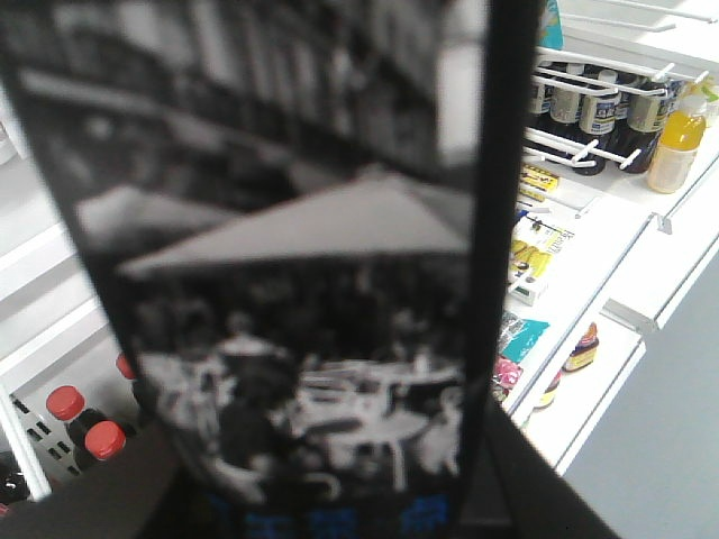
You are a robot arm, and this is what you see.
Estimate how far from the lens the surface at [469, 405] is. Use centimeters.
6.7
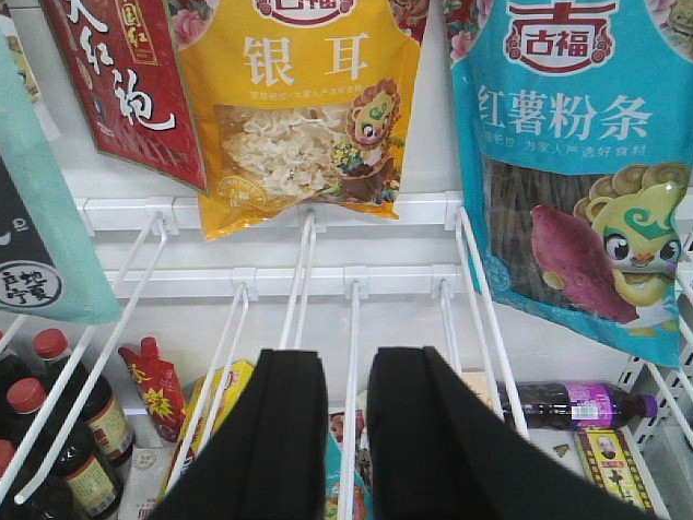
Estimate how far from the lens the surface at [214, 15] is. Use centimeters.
35.3
